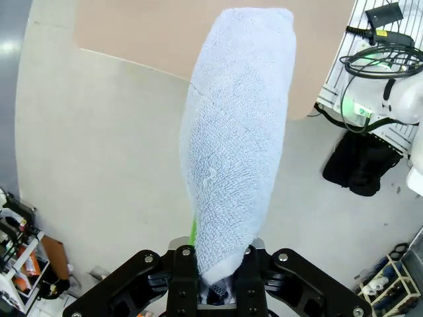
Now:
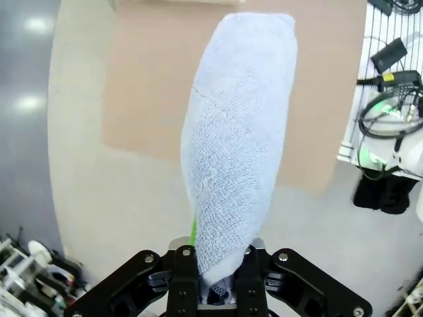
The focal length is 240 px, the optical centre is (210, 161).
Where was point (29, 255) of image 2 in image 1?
out of view
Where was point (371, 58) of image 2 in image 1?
[366, 12]
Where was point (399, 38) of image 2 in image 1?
[397, 3]
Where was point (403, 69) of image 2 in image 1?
[397, 31]
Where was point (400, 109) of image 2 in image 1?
[390, 66]
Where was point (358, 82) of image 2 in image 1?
[349, 29]
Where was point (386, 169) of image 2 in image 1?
[369, 123]
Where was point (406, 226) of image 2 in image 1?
[373, 212]
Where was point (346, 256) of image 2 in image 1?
[308, 231]
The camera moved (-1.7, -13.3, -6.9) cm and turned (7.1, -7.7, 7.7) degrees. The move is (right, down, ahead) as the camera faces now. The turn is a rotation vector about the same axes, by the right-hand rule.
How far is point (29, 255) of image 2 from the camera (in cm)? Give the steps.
Match in image 1: out of view, so can't triangulate
Depth ≈ 215.3 cm
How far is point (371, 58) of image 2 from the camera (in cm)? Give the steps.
Match in image 1: (366, 12)
Lens distortion: too large to triangulate
Depth ≈ 56.2 cm
